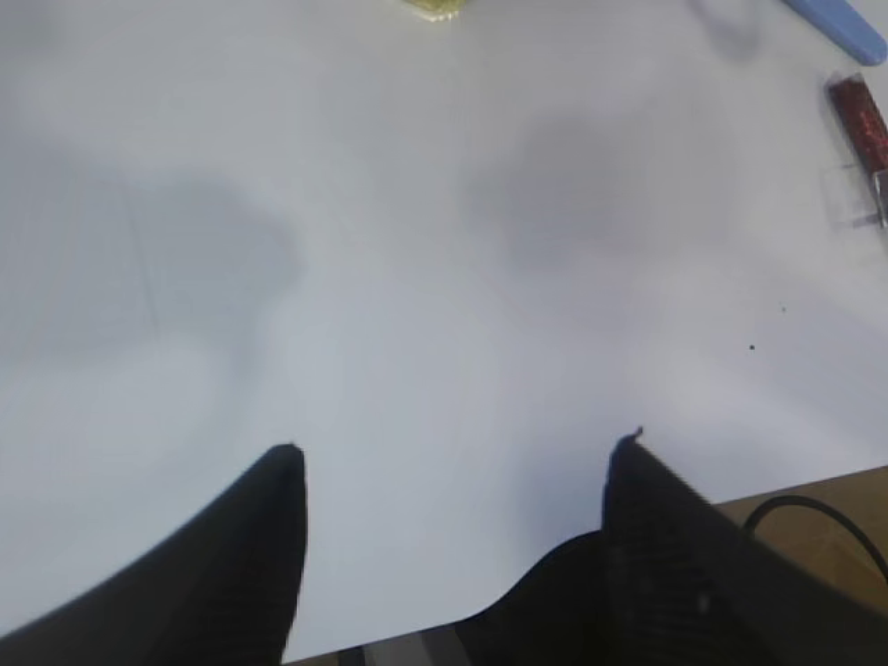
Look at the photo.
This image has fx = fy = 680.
Is the red glue pen at (x=860, y=120) left or right of the gripper, and by how much?
(1) 18.9cm to the left
(2) 18.9cm to the right

2

How far does the TCP still need to travel forward to reach the level of the red glue pen at (x=860, y=120)?
(1) 23.0cm
(2) 14.1cm

1

To point directly at the red glue pen at (x=860, y=120), which way does the arm need to shift in the wrist camera view, upward or downward?
(1) down
(2) up

2

